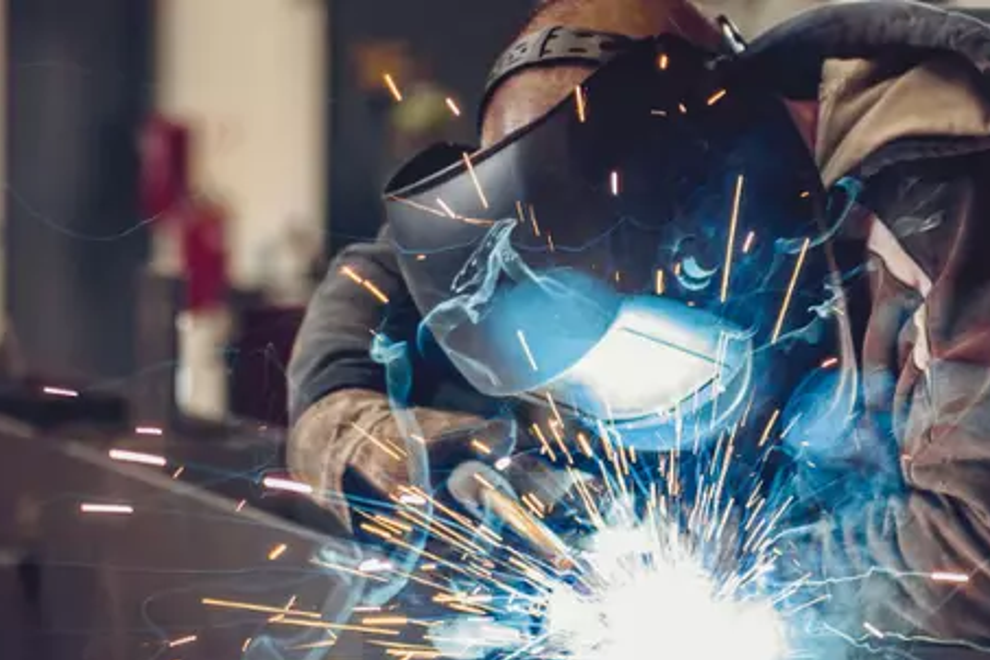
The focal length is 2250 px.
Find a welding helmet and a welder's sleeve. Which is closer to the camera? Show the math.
Welding helmet: pixel (621, 239), depth: about 142.1 cm
Welder's sleeve: pixel (988, 407), depth: about 127.9 cm
Compare the depths: 127.9 < 142.1
Answer: welder's sleeve
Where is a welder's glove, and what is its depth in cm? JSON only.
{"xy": [381, 449], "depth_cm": 157.1}
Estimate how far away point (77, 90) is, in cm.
231.0
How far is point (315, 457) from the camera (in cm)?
162.5
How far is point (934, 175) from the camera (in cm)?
131.2
